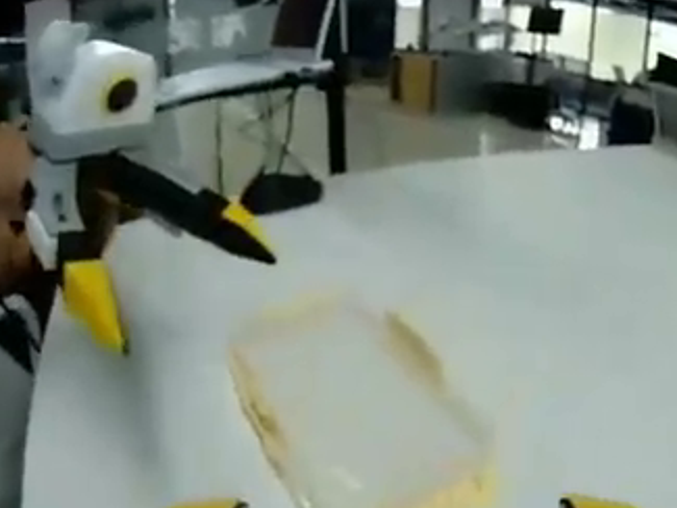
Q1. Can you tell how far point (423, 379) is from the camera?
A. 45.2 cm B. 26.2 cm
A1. B. 26.2 cm

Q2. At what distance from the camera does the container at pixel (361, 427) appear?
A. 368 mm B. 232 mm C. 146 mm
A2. B. 232 mm

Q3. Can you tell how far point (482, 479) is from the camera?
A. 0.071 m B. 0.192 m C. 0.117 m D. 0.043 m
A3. B. 0.192 m

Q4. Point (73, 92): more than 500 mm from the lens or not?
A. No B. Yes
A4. A. No

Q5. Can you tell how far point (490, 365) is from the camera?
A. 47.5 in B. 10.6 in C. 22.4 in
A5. B. 10.6 in

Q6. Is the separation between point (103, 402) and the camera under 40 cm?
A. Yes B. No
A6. A. Yes

